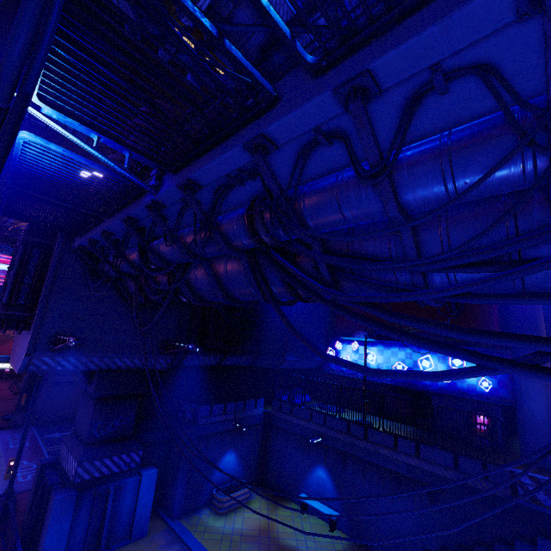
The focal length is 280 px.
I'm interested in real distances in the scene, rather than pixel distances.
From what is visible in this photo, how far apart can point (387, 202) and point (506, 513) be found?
46.0ft

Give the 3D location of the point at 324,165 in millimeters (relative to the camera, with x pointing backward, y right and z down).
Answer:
(-4469, 789, -1781)

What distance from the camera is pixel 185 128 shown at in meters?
20.7

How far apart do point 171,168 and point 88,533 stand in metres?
14.8

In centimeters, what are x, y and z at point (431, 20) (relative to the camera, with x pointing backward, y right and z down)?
(-236, 134, -219)

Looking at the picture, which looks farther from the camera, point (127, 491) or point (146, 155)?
point (127, 491)

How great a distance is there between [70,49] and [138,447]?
91.3 metres

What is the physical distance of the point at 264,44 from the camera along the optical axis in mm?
4445

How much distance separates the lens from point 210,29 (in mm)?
2836

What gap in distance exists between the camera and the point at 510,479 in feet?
9.52

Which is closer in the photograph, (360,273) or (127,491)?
(360,273)

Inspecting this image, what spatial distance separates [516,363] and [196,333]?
1579 centimetres

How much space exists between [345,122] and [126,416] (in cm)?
1534

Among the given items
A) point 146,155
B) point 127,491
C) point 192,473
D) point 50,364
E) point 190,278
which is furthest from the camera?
point 192,473

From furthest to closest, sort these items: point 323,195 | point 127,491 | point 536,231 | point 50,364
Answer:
point 127,491 → point 50,364 → point 323,195 → point 536,231

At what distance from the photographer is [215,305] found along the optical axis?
909 cm

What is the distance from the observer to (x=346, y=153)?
414 cm

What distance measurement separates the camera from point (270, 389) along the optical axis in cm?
2228

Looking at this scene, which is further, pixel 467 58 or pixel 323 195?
pixel 323 195

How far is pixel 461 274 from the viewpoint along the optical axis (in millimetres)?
3869

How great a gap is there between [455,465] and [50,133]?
9737 cm

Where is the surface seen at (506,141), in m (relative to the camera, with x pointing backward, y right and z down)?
(-2.73, 2.29, -1.32)

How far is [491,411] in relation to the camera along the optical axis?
54.6ft
